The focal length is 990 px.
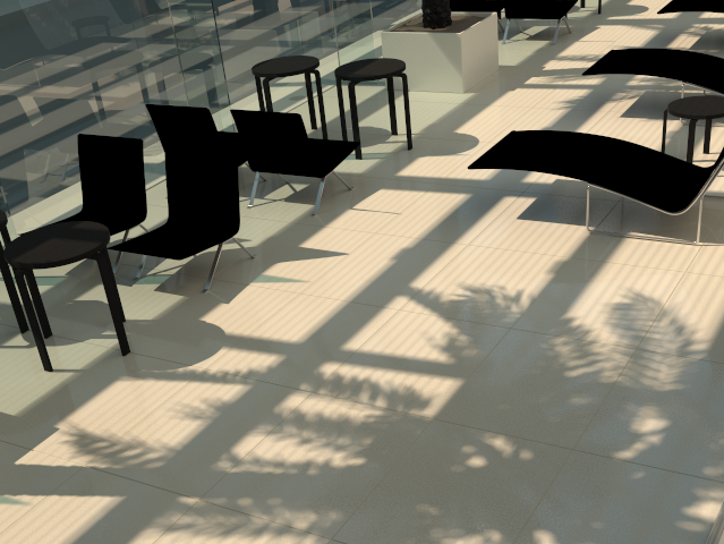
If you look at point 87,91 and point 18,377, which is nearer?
point 18,377

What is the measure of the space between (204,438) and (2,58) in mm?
4041

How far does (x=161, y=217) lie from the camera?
894 centimetres

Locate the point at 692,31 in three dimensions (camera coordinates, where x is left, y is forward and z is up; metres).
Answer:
(-4.12, 12.88, 2.96)

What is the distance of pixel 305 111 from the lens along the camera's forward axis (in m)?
11.5

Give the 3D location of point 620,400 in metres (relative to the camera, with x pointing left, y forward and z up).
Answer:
(-1.46, 5.54, -0.72)

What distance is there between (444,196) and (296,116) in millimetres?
1447

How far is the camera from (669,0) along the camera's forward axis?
14566 mm

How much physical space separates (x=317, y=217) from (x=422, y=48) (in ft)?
12.2

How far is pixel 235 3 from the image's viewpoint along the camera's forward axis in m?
10.5

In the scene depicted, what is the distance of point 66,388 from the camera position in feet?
20.7

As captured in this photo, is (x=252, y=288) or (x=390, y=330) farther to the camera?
(x=252, y=288)

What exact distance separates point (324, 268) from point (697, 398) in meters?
3.10

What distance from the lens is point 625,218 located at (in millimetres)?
7849

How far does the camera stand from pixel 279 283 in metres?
7.41

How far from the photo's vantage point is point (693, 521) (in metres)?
4.54

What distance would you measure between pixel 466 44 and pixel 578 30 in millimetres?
2882

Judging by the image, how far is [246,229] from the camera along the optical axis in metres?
8.46

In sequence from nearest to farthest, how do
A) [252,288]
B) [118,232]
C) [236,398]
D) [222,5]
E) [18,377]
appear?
[236,398] < [18,377] < [252,288] < [118,232] < [222,5]

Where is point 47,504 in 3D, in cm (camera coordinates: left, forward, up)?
(169, 518, -124)

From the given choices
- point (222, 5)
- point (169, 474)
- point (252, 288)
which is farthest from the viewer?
point (222, 5)

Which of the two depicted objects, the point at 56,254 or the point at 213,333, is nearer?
the point at 56,254

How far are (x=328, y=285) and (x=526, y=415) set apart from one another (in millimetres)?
2267
